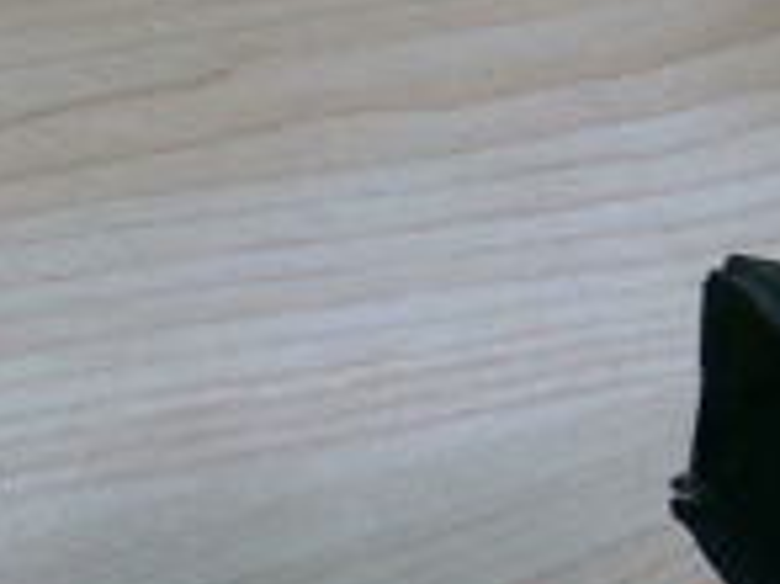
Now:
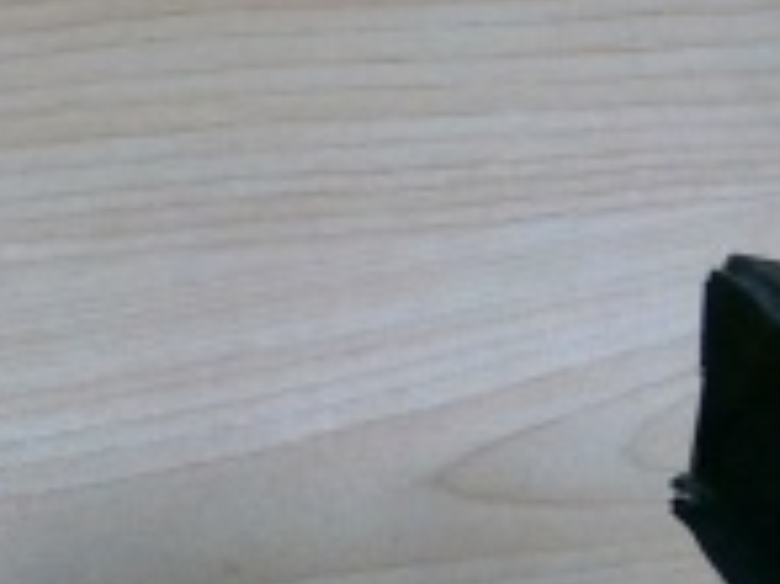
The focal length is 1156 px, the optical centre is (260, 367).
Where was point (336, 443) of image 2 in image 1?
out of view
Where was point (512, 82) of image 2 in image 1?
[416, 258]
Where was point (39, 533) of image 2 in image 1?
out of view
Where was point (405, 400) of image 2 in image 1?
out of view
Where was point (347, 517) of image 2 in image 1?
out of view
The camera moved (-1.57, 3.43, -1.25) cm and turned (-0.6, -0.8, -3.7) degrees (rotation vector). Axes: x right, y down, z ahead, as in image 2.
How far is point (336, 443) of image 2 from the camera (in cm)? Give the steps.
Same point in image 1: out of view, so can't triangulate
Depth by eye ≈ 17.6 cm
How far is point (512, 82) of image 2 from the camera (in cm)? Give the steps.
Same point in image 1: (416, 258)
Lens distortion: small
With the camera's turn undone = (416, 258) rotated by (0.6, 0.8, 3.7) degrees = (440, 256)
Disparity in y = 256 − 82 = 174 px
Pixels from centre = 256 − 367 = -111 px
Depth = (focal length × move down − pixels from centre × move ahead) / disparity = (1156 × 3.43 − (-111) × (-1.25)) / 174 = (3965.08 − 138.75) / 174 = 3826.33 / 174 = 22.0 cm
